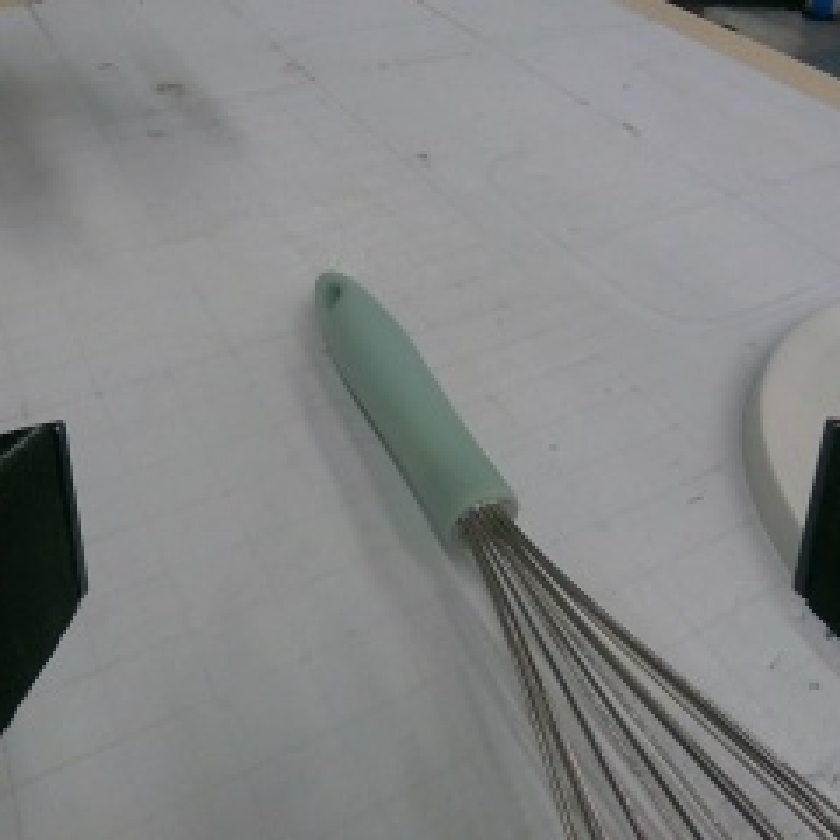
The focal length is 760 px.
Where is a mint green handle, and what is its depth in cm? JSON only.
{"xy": [453, 477], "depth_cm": 19.8}
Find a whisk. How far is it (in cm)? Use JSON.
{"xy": [659, 768], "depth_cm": 17.3}
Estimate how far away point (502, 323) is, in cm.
28.4
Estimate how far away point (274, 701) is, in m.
0.18
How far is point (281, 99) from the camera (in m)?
0.42
